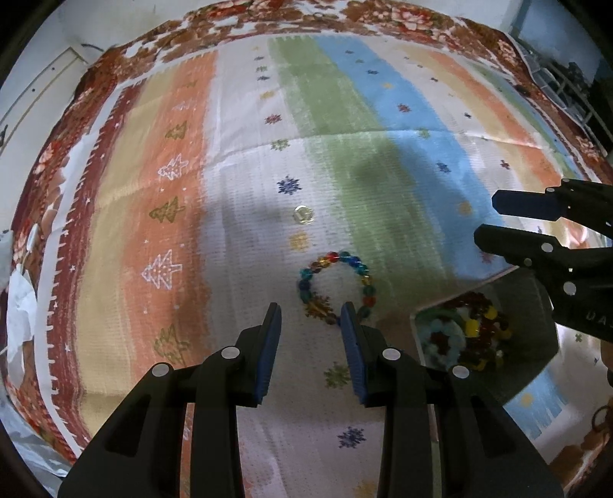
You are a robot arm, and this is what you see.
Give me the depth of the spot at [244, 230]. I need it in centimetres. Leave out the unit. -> 20.9
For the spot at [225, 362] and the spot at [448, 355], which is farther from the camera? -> spot at [448, 355]
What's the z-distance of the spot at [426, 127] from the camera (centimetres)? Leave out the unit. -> 27.2
